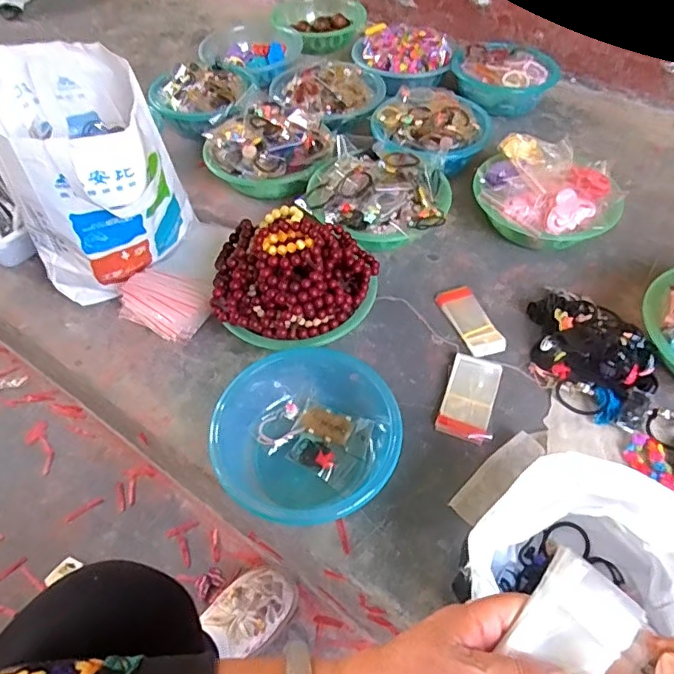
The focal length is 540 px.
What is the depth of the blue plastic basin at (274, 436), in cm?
68.0
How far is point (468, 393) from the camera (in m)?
0.73
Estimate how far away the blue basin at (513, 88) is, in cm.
119.6
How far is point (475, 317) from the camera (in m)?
0.81
